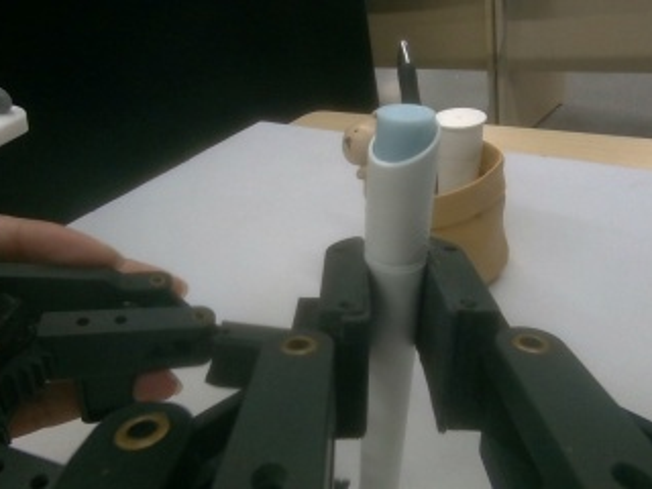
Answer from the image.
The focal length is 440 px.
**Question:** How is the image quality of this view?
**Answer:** The picture is somewhat dim and soft, with slightly grainy detail.

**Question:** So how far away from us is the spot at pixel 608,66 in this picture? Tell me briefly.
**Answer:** From the lens, the spot at pixel 608,66 is about 140.8cm away.

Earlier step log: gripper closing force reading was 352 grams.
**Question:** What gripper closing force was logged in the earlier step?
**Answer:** The logged gripper closing force was 352 grams.

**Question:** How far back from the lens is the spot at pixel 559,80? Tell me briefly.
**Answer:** The spot at pixel 559,80 has a depth from the camera of 205.8cm.

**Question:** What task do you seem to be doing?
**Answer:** Picking up or placing a pen

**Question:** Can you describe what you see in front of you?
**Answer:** A dark gripper is holding an upright white pen or marker with a light blue end above a table covered in a white sheet. Behind it is a tan pot-like holder with a white cylindrical item and a dark pen in it, next to a small tan figure. A person's hand is visible at the left, by the gripper's dark linkage.

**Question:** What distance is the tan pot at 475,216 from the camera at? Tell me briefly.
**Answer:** The distance from the camera to the tan pot at 475,216 is 22.0cm.

